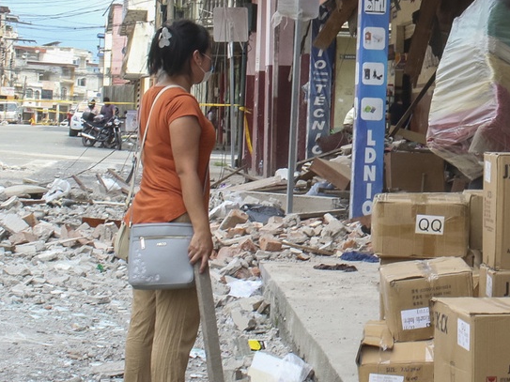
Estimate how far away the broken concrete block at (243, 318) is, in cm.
565.6
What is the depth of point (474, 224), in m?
4.141
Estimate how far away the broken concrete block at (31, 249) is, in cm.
828.9
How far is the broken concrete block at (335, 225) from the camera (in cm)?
806.6
